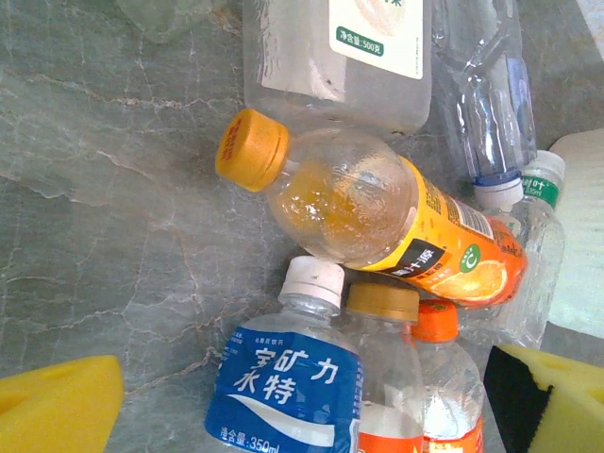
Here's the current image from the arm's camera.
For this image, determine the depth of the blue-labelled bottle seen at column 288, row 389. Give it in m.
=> Roughly 0.144 m.
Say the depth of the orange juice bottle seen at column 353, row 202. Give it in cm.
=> 15.8 cm.
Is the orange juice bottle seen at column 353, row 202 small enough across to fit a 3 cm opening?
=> no
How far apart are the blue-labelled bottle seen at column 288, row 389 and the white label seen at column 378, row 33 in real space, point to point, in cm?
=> Estimated: 15.5 cm.
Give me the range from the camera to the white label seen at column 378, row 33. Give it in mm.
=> Roughly 163 mm.
